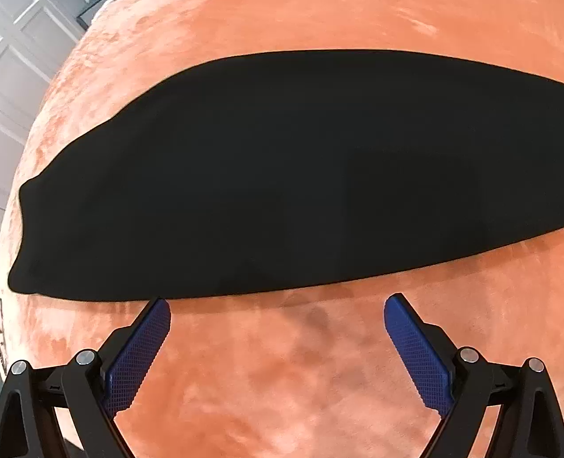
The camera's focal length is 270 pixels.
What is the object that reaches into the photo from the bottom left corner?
a gripper finger

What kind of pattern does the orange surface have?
mottled, with lighter and darker blotches

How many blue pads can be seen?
two

Need to know the nearer one: the point @ (320,5) or the point at (161,384).
the point at (161,384)

